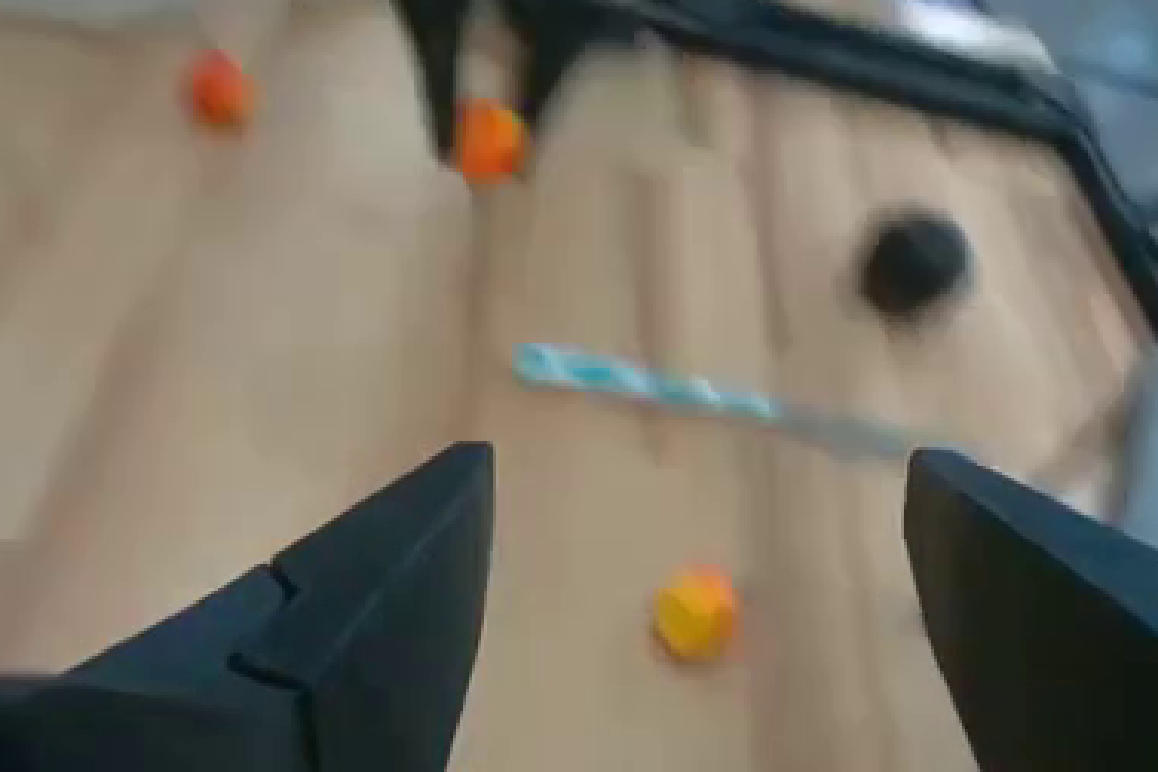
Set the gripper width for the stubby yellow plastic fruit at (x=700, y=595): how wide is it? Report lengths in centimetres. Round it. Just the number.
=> 3
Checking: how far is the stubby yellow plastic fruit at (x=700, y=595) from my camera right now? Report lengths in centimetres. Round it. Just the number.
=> 35
